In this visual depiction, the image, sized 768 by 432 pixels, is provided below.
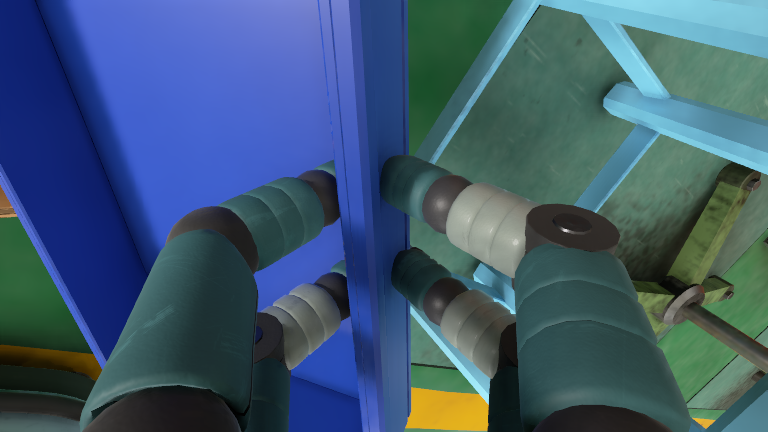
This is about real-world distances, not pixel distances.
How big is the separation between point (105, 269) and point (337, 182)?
181mm

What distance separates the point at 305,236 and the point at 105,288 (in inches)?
6.94

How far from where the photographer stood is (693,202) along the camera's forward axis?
835mm

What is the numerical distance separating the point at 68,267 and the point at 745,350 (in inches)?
43.03

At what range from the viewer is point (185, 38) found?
0.452ft

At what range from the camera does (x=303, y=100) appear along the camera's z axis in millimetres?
130

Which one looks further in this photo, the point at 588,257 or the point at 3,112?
the point at 3,112

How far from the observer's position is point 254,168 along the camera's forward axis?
153 millimetres

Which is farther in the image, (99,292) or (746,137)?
(746,137)

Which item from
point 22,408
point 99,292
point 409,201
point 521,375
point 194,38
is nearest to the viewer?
point 521,375

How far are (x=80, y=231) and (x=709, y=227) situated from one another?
42.60 inches

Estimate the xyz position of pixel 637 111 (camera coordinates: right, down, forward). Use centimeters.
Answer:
(35.2, -14.5, 51.6)

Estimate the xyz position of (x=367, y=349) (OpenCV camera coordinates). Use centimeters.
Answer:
(-0.5, 4.1, 11.5)

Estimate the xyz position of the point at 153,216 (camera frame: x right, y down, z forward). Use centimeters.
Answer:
(-12.1, 0.0, 19.6)

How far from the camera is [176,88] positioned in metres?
0.15

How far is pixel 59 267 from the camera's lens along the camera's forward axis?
0.18m

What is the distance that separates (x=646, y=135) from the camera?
521 millimetres

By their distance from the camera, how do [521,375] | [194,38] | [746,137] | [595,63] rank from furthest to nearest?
[595,63], [746,137], [194,38], [521,375]

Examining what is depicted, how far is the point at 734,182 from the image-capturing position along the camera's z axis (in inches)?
31.11

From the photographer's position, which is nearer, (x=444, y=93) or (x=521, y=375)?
(x=521, y=375)

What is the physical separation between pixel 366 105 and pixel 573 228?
0.163ft

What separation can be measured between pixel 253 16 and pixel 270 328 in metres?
0.10

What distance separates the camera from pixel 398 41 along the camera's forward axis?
105 mm
